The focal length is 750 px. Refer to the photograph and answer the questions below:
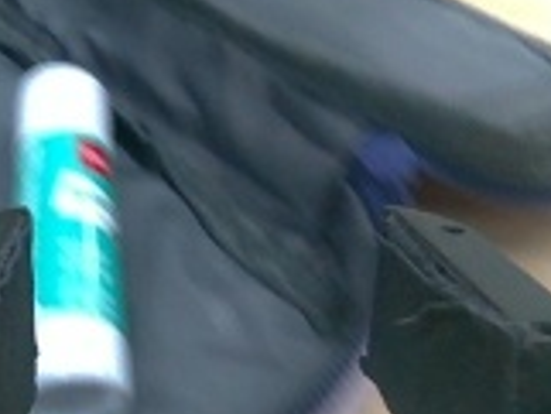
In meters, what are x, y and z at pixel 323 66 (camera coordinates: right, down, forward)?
(0.011, -0.034, 0.185)

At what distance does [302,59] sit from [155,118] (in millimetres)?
51

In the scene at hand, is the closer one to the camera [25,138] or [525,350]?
[525,350]

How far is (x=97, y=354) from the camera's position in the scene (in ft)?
0.481

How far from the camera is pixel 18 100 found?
0.224m

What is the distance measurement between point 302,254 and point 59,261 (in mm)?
63

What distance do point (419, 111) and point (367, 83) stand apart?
1.4cm

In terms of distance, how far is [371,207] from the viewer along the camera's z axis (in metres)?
0.173

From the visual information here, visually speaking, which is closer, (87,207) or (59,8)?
(87,207)

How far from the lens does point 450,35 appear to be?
221 mm

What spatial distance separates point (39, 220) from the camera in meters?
0.166

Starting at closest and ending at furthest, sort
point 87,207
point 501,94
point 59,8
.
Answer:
1. point 87,207
2. point 501,94
3. point 59,8

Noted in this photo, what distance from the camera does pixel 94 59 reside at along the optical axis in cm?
23.1

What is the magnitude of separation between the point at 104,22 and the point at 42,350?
12.2 cm

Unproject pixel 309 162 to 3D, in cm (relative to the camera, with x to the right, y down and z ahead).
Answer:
(0.7, -1.1, 18.6)

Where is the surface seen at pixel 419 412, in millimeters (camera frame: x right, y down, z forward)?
(16, 24, 91)

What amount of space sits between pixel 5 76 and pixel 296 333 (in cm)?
12.7

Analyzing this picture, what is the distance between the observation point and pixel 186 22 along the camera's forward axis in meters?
0.212

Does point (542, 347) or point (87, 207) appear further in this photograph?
point (87, 207)

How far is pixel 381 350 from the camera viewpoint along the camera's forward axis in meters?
0.100

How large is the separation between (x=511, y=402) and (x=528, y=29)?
22.4cm

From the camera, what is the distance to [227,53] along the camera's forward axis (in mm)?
203

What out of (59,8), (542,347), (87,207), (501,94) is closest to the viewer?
(542,347)
